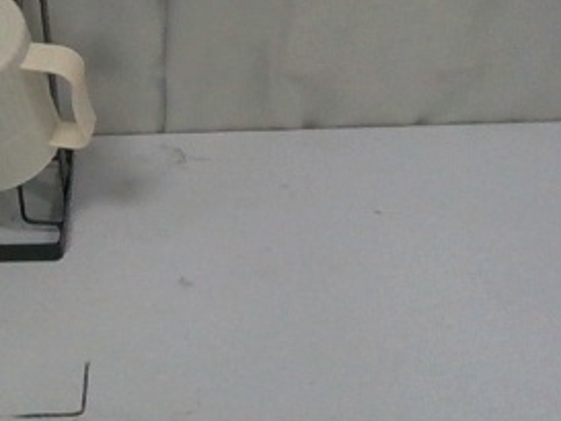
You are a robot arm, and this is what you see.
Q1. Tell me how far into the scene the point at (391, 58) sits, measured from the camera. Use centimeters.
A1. Approx. 62.3 centimeters

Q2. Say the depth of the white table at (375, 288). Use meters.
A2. Approx. 0.514 meters

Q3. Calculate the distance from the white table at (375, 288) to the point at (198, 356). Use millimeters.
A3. Approx. 122 millimeters

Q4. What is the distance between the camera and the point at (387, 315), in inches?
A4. Approx. 19.5 inches

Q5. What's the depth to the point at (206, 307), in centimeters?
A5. Approx. 48.6 centimeters

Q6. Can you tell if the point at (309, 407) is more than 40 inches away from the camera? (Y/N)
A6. N

